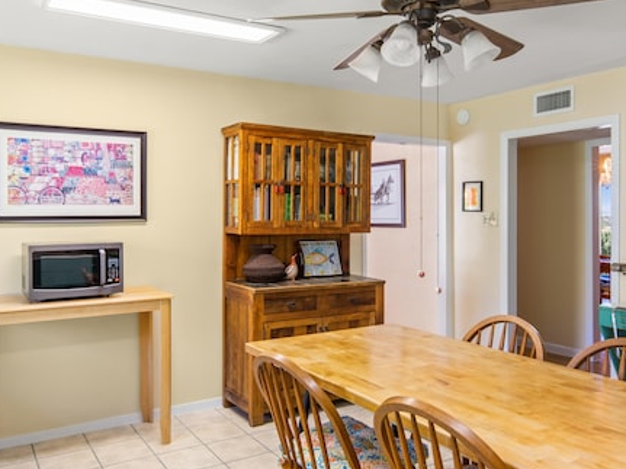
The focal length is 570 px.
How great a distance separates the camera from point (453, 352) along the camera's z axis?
8.41 ft

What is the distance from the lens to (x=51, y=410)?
3.46 metres

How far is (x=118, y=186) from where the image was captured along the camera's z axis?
3.66 metres

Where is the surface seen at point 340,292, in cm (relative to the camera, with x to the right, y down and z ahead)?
(19, 41, 403)

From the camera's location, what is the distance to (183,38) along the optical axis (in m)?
3.24

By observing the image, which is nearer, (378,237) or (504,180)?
(504,180)

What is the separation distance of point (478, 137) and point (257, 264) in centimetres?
245

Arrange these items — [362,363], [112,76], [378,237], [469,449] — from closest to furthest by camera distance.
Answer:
[469,449] → [362,363] → [112,76] → [378,237]

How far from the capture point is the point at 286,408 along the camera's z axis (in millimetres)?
2043

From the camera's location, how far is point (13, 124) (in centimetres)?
330

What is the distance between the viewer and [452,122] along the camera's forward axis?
5351mm

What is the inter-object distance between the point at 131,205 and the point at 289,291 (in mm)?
1196

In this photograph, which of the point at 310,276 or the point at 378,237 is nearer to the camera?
the point at 310,276

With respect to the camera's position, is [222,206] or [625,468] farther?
[222,206]

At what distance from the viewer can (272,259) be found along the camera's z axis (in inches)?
156

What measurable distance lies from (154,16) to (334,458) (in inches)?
89.7

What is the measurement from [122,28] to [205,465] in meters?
2.45

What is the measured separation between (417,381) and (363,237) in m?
2.66

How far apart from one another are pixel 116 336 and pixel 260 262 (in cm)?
108

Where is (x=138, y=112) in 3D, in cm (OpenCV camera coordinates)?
(-117, -82, 374)

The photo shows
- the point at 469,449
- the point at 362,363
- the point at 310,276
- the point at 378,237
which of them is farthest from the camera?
the point at 378,237

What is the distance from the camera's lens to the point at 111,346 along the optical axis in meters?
3.67

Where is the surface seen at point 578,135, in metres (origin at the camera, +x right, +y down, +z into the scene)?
(2.41, -0.90, 5.29)
